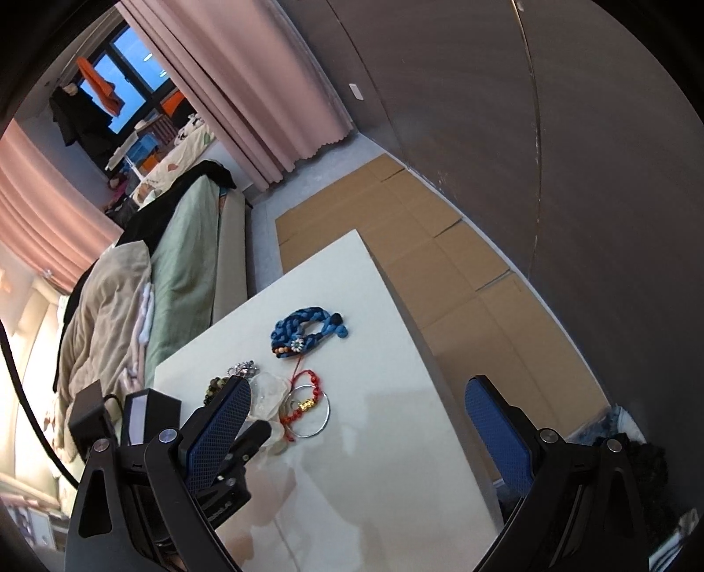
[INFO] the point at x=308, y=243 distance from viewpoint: 1.122 m
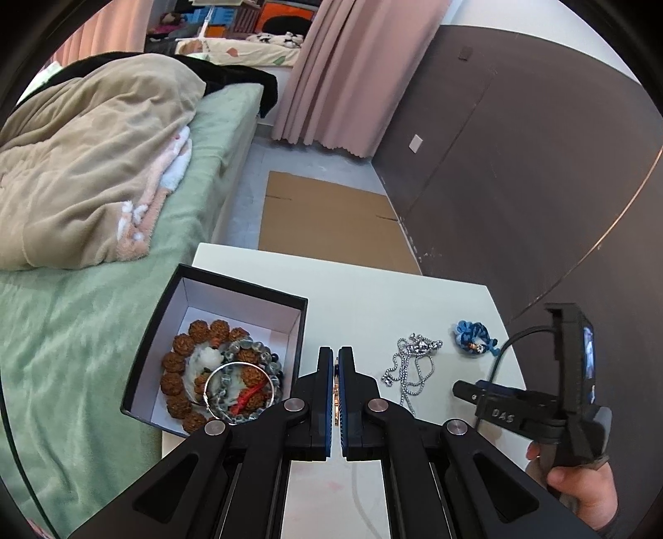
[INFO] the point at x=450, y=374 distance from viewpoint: 0.267 m
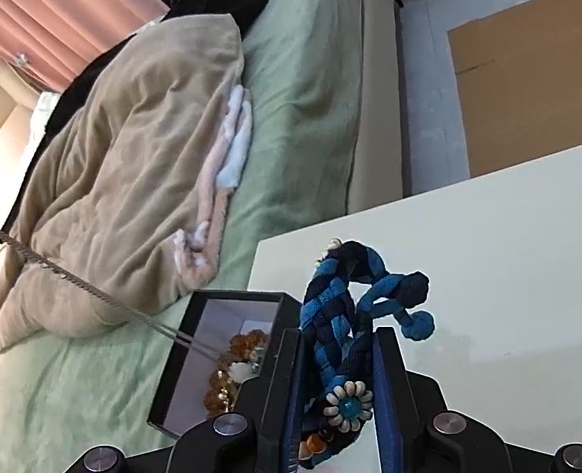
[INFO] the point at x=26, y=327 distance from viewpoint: 0.793 m
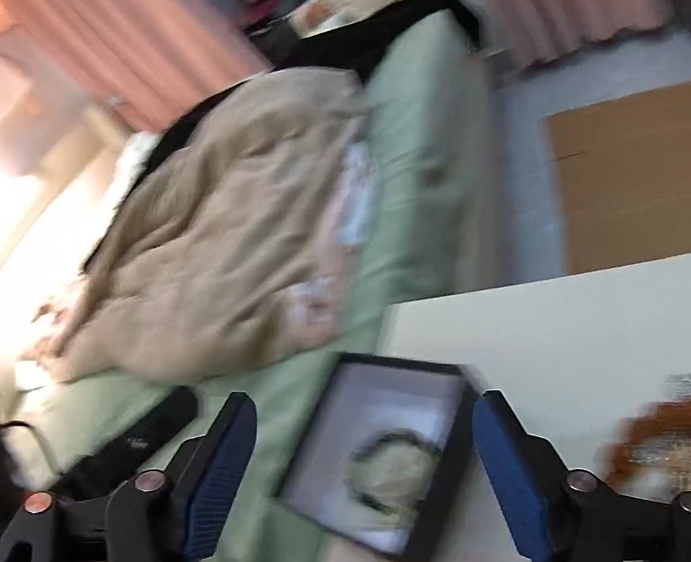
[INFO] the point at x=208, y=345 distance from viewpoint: 0.418 m
